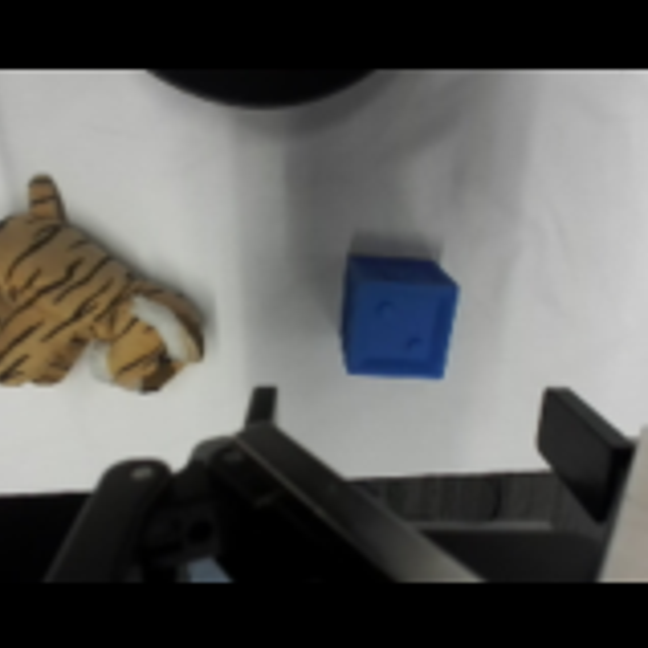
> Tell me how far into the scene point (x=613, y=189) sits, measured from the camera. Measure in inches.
About 11.8 in.
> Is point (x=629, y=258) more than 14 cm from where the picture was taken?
Yep.
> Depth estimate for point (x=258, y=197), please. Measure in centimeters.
About 28.6 cm.
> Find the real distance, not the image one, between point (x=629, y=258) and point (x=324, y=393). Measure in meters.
About 0.211 m.
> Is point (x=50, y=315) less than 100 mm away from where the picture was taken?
Nope.
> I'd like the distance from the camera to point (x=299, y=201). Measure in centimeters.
About 28.8 cm.
